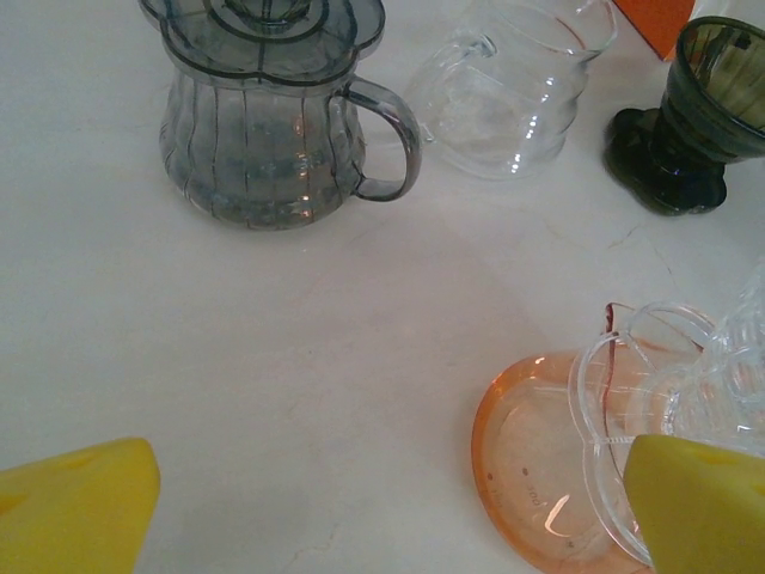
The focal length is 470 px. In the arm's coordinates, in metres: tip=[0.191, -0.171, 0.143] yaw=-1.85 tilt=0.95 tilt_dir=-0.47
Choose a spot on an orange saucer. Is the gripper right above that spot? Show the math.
Orange saucer: at (526, 480)
Spot straight below the gripper: (319, 497)
Error right in the image ≈ 0.100 m
Error up in the image ≈ 0.007 m
Image right, in the arm's axes = (cos(yaw), sin(yaw)) = (cos(-1.85), sin(-1.85)) = (-0.276, -0.961)
Image up, in the arm's axes = (-sin(yaw), cos(yaw)) = (0.961, -0.276)
Move = error right × image right + error up × image up = 0.100 × (-0.276, -0.961) + 0.007 × (0.961, -0.276) = (-0.021, -0.098) m
Target = tip + move = (0.191, -0.171) + (-0.021, -0.098) = (0.170, -0.269) m
Length of the move = √((-0.021)² + (-0.098)²) = 0.100 m
Lined up (within 0.02 m)? 0.100 ≥ 0.02, so no
